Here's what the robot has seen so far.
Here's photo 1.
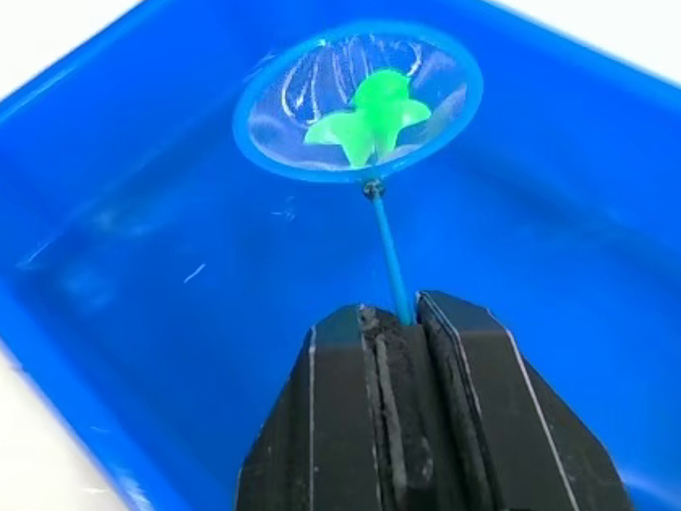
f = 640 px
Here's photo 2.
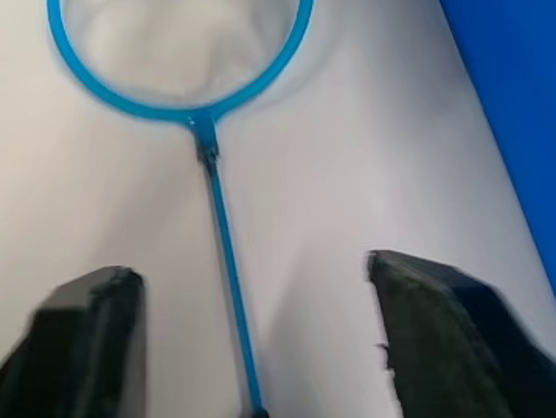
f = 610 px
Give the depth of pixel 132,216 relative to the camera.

In camera coordinates, pixel 132,216 has a depth of 14.8cm.

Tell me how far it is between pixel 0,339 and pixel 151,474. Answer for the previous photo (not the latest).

The segment joining pixel 0,339 and pixel 151,474 has a length of 6.3cm.

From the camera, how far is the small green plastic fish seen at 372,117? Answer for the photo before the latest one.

The small green plastic fish seen at 372,117 is at a depth of 17.8cm.

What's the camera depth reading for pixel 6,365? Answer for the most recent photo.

Seen from the camera, pixel 6,365 lies at a depth of 6.7cm.

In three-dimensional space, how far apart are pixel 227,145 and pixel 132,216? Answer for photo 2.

The direct distance between pixel 227,145 and pixel 132,216 works out to 3.1cm.

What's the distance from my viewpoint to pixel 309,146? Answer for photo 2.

Along the camera's viewing axis, pixel 309,146 is 15.9cm out.

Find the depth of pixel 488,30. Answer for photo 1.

Along the camera's viewing axis, pixel 488,30 is 20.3cm out.

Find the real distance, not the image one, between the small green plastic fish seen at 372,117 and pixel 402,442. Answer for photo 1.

As the crow flies, the small green plastic fish seen at 372,117 to pixel 402,442 is 12.9cm.

